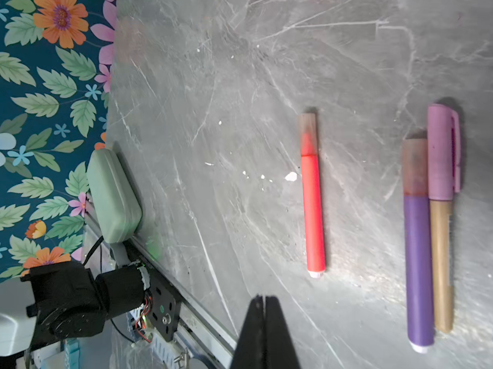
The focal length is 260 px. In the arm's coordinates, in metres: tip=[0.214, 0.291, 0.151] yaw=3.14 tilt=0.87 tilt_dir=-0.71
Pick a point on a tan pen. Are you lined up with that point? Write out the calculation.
Tan pen: pixel (441, 259)
Spot straight below the gripper: (380, 240)
Offset right in the image ≈ 0.039 m
Offset up in the image ≈ -0.004 m
Image right, in the arm's axes = (cos(yaw), sin(yaw)) = (cos(3.14), sin(3.14)) = (-1.000, 0.002)
Image up, in the arm's axes = (-sin(yaw), cos(yaw)) = (-0.002, -1.000)
Move = offset right · image right + offset up · image up = 0.039 · (-1.000, 0.002) + (-0.004) · (-0.002, -1.000) = (-0.039, 0.004) m
Goal = tip + move = (0.214, 0.291) + (-0.039, 0.004) = (0.175, 0.295) m
Length of the move = √((-0.039)² + 0.004²) = 0.039 m
Lined up (within 0.02 m)? 0.039 ≥ 0.02, so no
